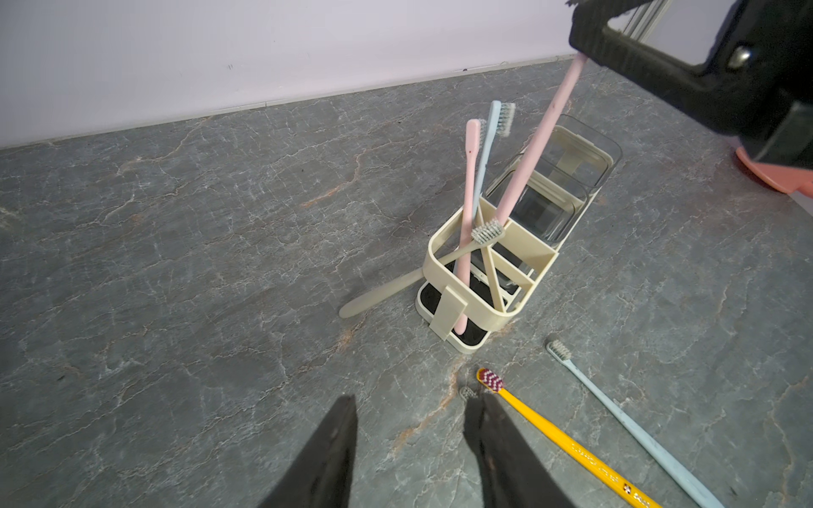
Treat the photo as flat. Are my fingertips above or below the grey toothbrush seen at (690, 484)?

above

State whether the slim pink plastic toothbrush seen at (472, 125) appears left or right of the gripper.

right

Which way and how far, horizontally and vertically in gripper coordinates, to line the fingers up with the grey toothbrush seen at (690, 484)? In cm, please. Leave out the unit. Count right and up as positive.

[+24.2, -19.2]

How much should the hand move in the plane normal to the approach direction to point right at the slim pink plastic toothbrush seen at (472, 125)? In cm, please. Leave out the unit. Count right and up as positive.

[+4.4, +7.0]

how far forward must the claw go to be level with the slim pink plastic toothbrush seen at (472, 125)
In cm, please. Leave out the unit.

15.5

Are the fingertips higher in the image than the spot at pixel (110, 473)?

yes

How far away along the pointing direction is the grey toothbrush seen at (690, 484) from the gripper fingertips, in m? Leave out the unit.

0.072

